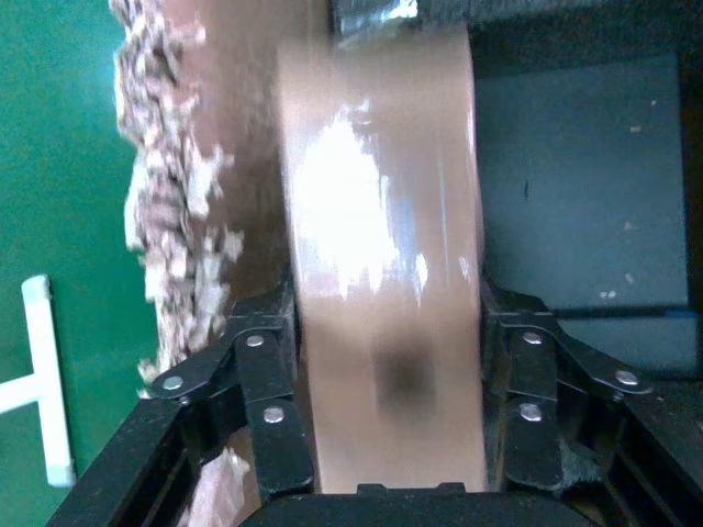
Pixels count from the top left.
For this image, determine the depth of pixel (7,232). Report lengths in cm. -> 32.5 centimeters
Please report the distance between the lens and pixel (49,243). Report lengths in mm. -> 321 millimeters
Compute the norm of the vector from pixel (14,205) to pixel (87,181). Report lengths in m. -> 0.057 meters
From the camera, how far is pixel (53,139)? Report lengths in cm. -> 31.8 centimeters
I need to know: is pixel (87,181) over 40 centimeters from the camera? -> no
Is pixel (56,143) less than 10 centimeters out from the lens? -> no
